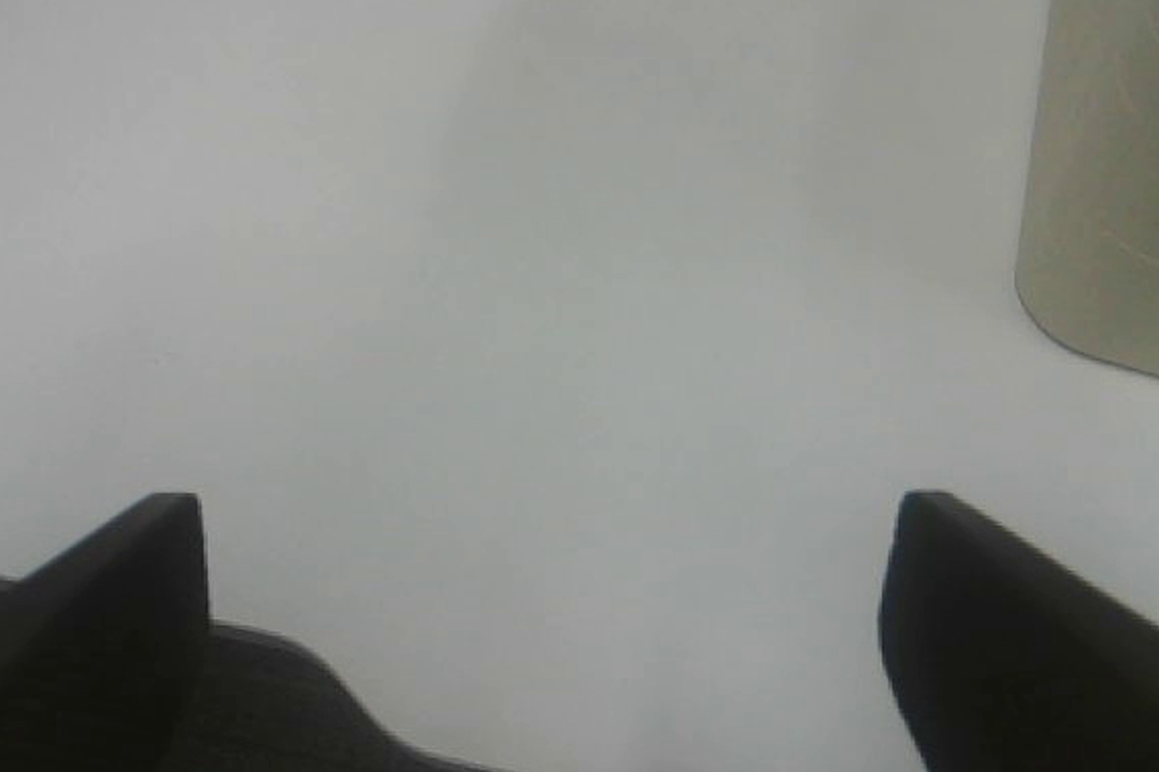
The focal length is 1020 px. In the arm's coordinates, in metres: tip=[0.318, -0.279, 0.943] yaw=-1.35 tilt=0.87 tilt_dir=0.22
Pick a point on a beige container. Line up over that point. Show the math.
Beige container: at (1109, 225)
Where the gripper would land: (528, 755)
Offset right in the image ≈ 0.197 m
Offset up in the image ≈ 0.159 m
Image right, in the arm's axes = (cos(yaw), sin(yaw)) = (cos(-1.35), sin(-1.35)) = (0.219, -0.976)
Image up, in the arm's axes = (-sin(yaw), cos(yaw)) = (0.976, 0.219)
Move = offset right × image right + offset up × image up = 0.197 × (0.219, -0.976) + 0.159 × (0.976, 0.219) = (0.198, -0.157) m
Target = tip + move = (0.318, -0.279) + (0.198, -0.157) = (0.516, -0.436) m
Length of the move = √(0.198² + (-0.157)²) = 0.253 m
Lined up already (within 0.02 m)? 0.253 ≥ 0.02, so no
